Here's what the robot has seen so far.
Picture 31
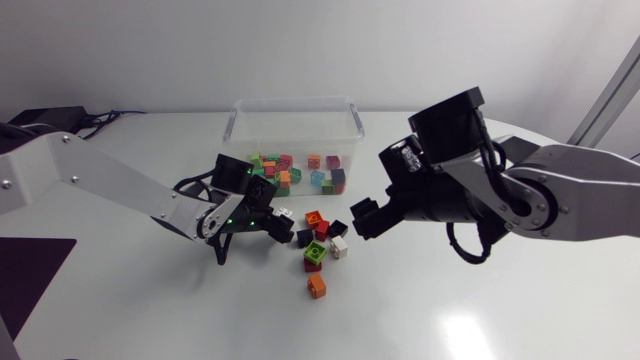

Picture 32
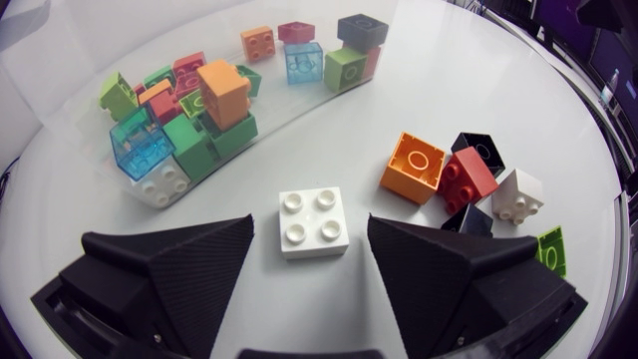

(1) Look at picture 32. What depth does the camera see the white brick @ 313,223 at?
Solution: 4.1 in
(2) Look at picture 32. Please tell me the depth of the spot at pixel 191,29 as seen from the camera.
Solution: 2.8 in
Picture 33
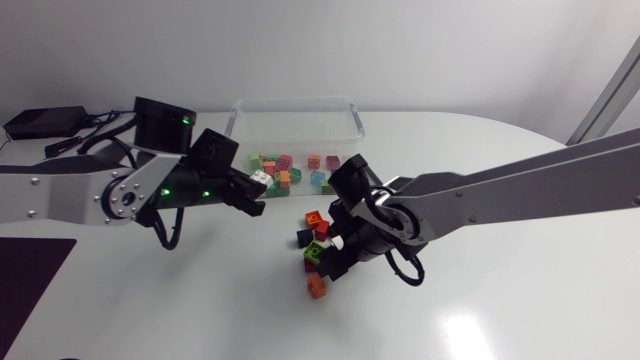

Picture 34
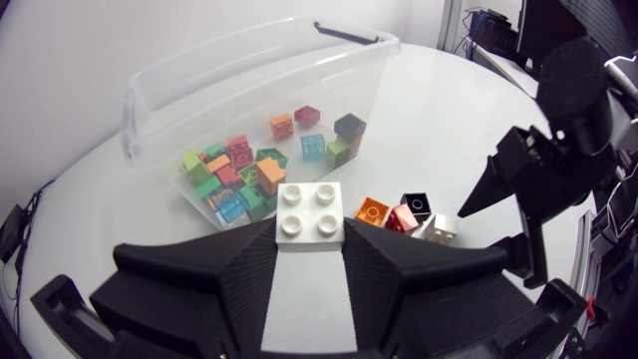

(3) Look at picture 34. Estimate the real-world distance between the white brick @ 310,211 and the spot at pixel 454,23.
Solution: 38.7 in
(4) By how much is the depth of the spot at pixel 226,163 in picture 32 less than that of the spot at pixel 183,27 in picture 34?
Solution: 10.4 in
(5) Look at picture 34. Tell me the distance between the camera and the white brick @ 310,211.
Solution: 4.1 in
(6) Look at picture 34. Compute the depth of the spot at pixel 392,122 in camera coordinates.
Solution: 15.4 in
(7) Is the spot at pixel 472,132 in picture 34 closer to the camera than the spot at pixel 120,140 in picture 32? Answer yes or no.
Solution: no
